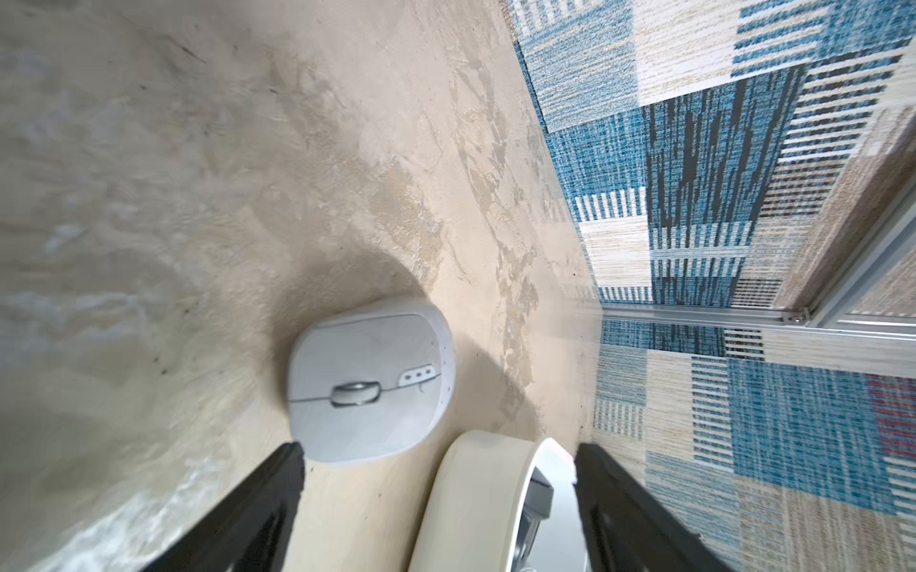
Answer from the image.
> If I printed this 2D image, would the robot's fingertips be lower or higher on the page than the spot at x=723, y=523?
higher
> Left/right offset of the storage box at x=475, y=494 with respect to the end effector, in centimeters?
1.9 cm to the right
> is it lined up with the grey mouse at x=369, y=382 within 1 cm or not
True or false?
false
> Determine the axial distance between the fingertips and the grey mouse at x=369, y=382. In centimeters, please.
3.2 cm
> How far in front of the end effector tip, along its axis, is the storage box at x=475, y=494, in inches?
1.9 in
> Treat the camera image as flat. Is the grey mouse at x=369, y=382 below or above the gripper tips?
above
